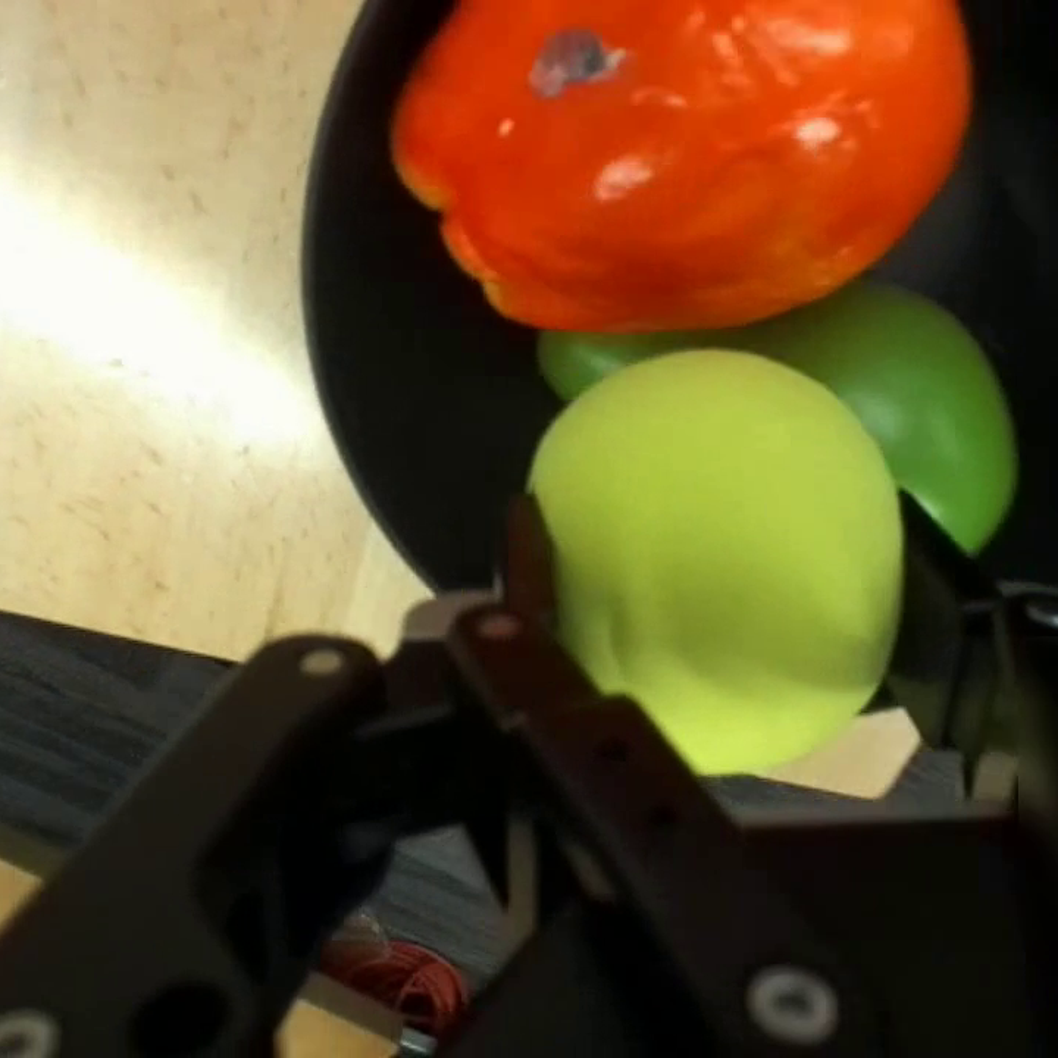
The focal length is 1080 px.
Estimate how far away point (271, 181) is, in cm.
22.4
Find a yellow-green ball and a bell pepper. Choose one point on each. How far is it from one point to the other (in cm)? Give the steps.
Yellow-green ball: pixel (709, 475), depth ≈ 14.7 cm
Bell pepper: pixel (676, 156), depth ≈ 15.2 cm
Difference across the image ≈ 4.5 cm
Depth difference = 15.2 − 14.7 = 0.5 cm
Total distance = √(difference across the image² + depth difference²) = √(4.5² + 0.5²) = 4.5 cm
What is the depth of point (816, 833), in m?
0.092
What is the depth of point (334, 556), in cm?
27.2
